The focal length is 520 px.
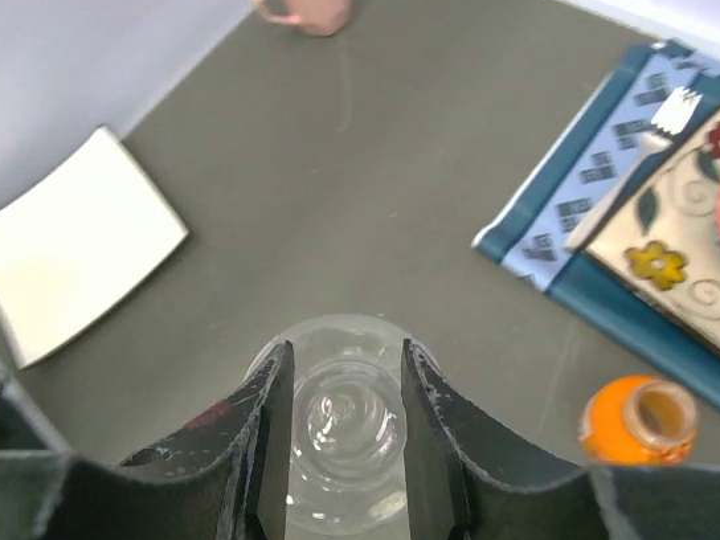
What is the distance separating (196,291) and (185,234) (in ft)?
0.204

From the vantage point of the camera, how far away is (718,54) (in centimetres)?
53.0

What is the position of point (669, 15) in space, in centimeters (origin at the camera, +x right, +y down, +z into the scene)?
(33.0, -27.2, 55.3)

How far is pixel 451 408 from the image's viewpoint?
9.8 cm

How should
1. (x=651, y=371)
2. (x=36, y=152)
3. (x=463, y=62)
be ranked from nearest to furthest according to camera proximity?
1. (x=651, y=371)
2. (x=463, y=62)
3. (x=36, y=152)

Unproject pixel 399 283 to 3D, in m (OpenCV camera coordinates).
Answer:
(0.037, 0.013, 0.493)

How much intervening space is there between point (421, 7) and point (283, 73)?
0.185 meters

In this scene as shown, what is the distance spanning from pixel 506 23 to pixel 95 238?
20.56 inches

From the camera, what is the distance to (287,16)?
614 mm

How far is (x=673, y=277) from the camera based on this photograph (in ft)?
1.411

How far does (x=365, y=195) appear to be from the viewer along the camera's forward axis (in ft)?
1.774

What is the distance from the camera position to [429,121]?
562 millimetres

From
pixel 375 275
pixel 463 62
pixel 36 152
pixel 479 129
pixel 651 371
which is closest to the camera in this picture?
pixel 651 371

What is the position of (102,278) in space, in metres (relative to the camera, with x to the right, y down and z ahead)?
(-0.272, 0.009, 0.548)

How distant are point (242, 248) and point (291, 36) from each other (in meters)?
0.295

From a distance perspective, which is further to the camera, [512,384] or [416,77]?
[416,77]

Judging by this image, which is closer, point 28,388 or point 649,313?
point 649,313

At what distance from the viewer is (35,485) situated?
3.2 cm

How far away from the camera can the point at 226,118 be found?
24.55 inches

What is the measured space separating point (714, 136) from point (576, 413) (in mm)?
285

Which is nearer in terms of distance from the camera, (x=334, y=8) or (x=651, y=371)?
(x=651, y=371)

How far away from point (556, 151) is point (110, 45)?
529mm

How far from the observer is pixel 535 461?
73 mm
